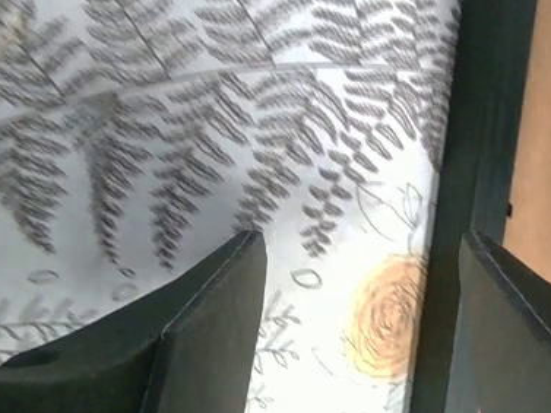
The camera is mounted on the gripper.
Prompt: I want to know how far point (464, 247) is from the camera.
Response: The camera is 0.14 m from point (464, 247).

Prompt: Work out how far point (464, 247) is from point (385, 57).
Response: That's roughly 0.06 m.

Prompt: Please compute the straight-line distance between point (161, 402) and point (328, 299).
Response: Straight line: 0.09 m.

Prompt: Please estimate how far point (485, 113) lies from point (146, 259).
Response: Best guess: 0.09 m.

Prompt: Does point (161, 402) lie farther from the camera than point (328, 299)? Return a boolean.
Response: false

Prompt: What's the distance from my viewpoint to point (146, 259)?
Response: I'd say 0.15 m.

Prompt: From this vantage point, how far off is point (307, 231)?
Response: 0.16 m or so.

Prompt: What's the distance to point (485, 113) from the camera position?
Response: Estimated at 0.16 m.

